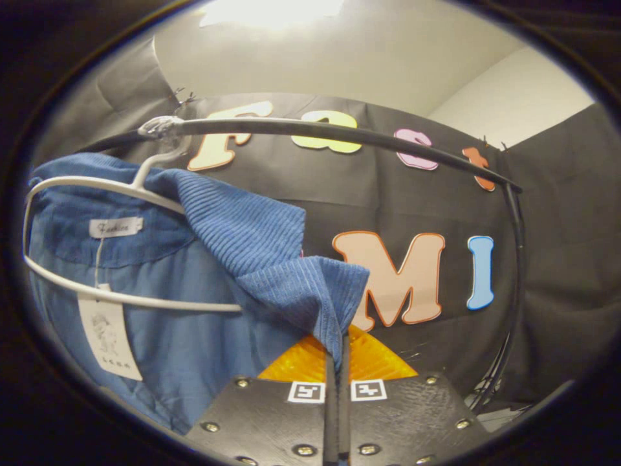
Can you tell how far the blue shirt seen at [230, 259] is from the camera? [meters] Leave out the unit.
0.141

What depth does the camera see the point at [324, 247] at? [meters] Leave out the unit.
0.502

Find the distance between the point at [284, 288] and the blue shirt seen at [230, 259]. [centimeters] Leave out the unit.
4.7

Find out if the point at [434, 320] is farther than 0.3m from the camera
Yep.

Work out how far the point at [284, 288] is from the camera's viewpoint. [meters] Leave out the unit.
0.130

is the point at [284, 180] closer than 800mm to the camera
Yep.

